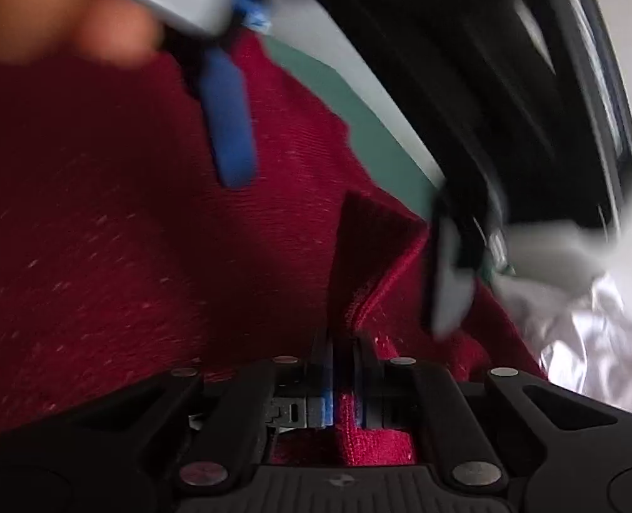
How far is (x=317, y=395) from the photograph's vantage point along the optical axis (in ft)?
0.33

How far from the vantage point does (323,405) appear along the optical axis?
100mm

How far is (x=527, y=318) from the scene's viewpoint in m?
0.35

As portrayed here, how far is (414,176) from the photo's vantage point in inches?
22.75

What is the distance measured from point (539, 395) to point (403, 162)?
53.1 centimetres

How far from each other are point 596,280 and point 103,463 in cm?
47.8

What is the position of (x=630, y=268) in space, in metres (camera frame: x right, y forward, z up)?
(0.340, 0.422, -0.017)

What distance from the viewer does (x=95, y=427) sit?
0.239 ft

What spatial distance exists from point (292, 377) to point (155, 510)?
54 mm

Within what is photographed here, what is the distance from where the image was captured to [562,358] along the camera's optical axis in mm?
301

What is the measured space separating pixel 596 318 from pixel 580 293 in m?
0.05

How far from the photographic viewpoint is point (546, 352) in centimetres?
30.2

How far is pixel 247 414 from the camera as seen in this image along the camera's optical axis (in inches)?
3.01

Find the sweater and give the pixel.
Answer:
(27, 255)

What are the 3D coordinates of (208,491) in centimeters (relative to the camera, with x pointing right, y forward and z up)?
(-1.5, 5.6, -3.2)
